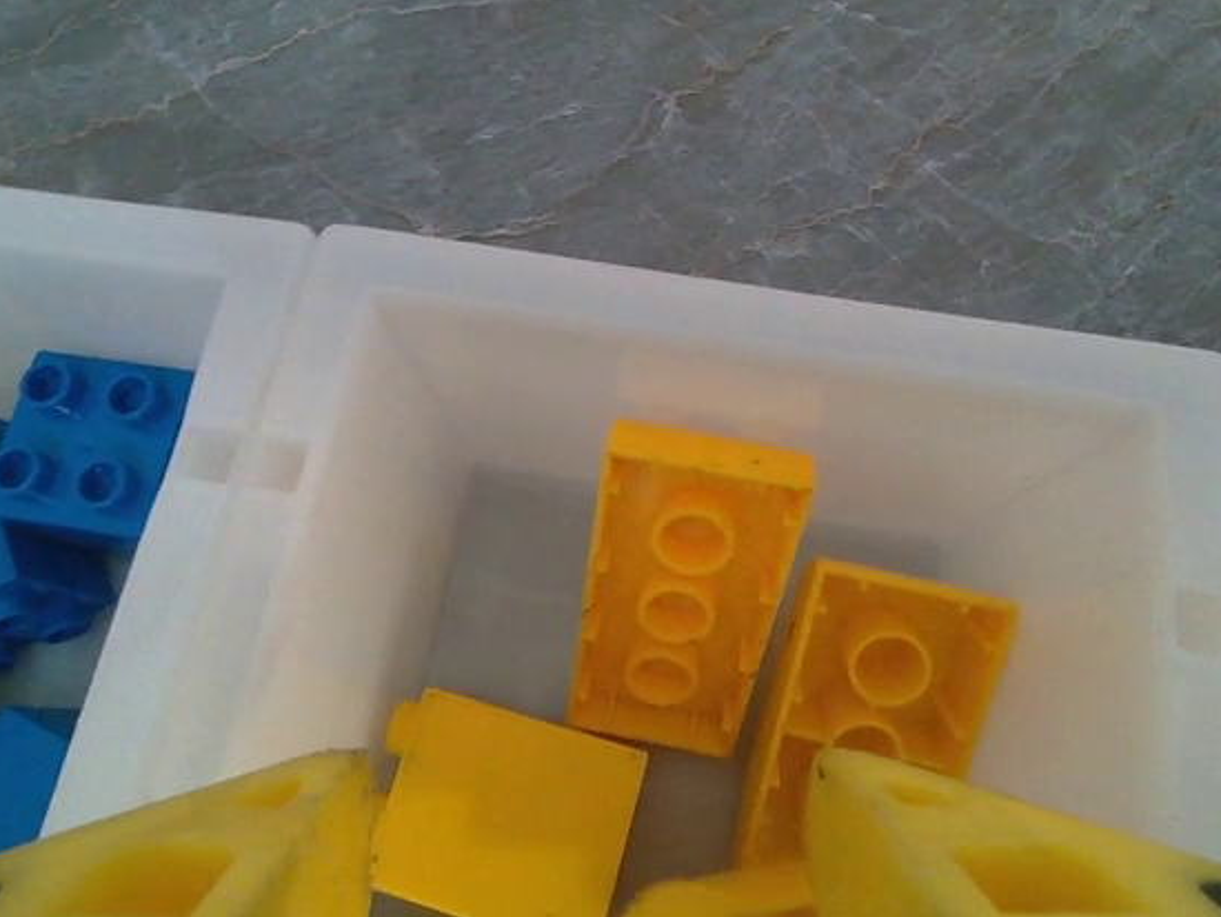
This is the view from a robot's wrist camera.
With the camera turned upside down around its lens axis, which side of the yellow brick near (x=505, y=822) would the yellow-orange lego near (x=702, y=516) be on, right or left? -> left
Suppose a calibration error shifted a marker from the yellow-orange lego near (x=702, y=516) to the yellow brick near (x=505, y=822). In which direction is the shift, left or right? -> left
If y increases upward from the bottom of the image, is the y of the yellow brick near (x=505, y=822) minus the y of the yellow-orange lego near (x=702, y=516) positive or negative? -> negative
